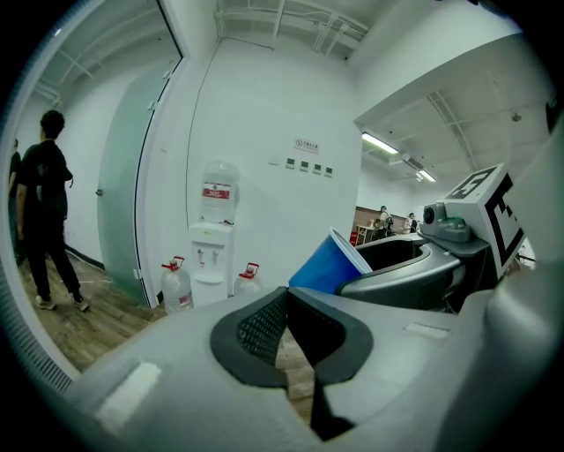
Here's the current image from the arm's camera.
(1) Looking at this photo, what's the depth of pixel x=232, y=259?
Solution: around 1109 millimetres
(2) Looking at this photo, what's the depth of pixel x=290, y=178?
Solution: around 1155 millimetres
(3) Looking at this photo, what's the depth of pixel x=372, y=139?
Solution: around 2380 millimetres
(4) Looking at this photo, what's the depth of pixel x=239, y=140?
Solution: around 1001 millimetres
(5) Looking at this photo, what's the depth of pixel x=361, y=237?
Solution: around 3673 millimetres
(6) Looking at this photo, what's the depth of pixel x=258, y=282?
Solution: around 1032 millimetres
